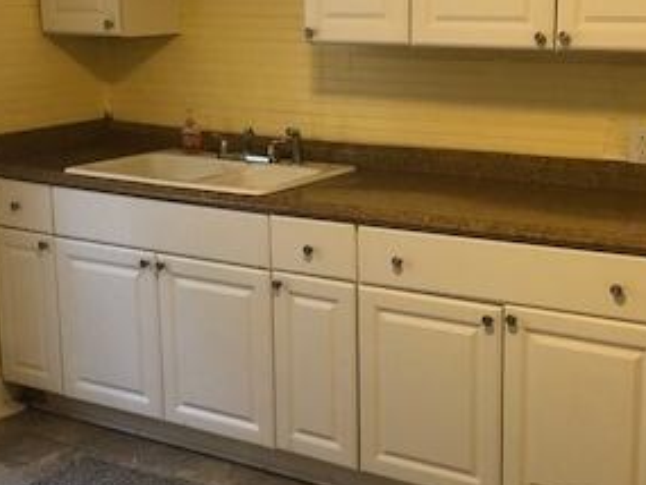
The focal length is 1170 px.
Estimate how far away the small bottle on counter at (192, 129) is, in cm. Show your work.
Opposite edges: (192, 112), (192, 153)
True size ≈ 14.2 cm
Size in the image = 153 − 112 = 41 px
Distance = focal length × true size ÷ size in the image = 1170 × 14.2 ÷ 41 = 405.2 cm
